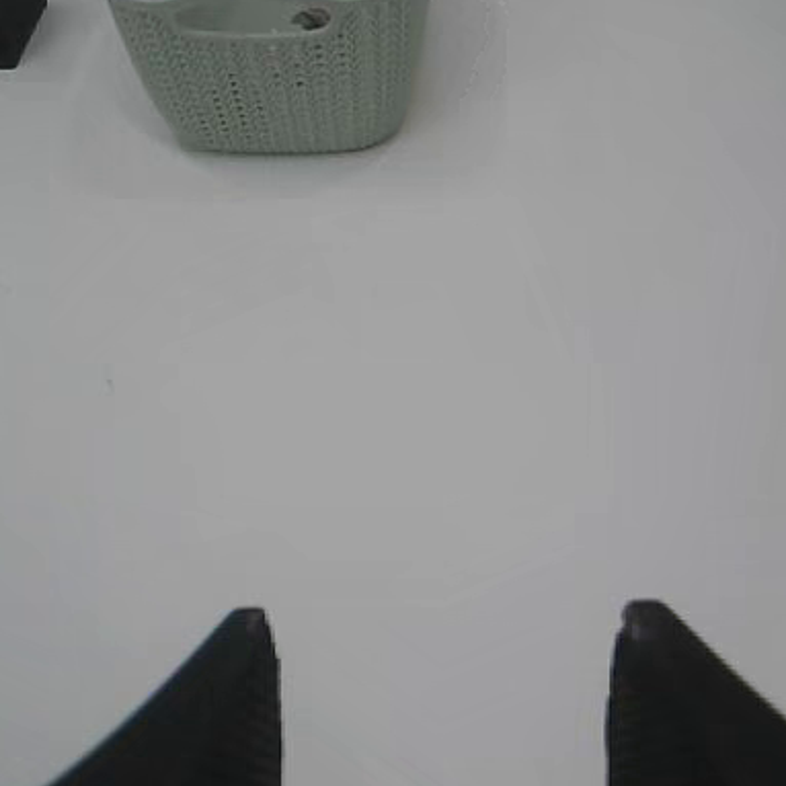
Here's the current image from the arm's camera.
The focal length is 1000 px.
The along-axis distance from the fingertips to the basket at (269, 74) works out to 40 centimeters.
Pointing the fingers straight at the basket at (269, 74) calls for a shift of 7 centimeters left and 3 centimeters up.
